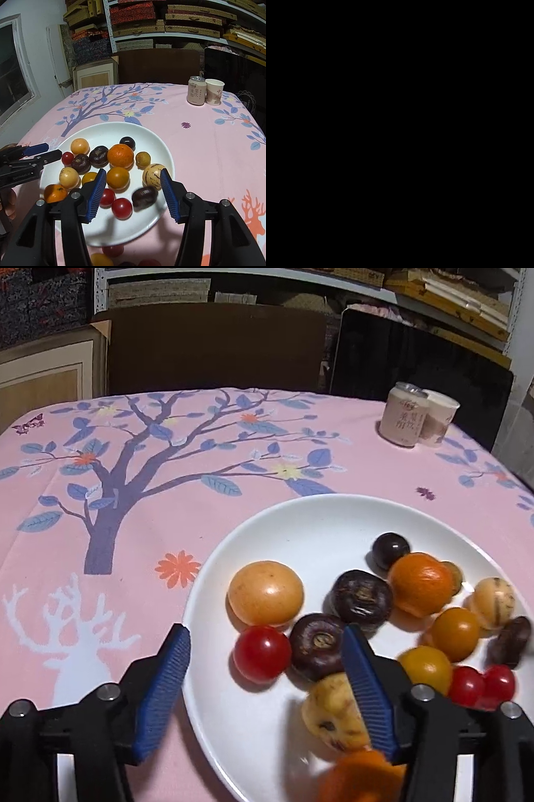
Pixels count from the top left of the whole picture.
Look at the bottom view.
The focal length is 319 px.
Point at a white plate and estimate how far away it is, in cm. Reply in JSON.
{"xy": [321, 521], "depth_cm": 24.3}
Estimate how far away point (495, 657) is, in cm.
17.2
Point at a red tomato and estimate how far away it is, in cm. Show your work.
Position in the image: (262, 652)
Endpoints: (248, 680), (276, 628)
Apparent size = sqrt((276 - 248)^2 + (680 - 628)^2) = 59 px
True size ≈ 3.0 cm
Distance from the camera = focal length * true size / apparent size = 319 * 3.0 / 59 = 16.2 cm
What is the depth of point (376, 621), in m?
0.183
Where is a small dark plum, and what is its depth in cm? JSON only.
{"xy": [389, 550], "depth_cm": 22.3}
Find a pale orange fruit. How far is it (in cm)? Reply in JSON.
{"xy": [265, 592], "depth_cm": 17.5}
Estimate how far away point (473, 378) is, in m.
1.088
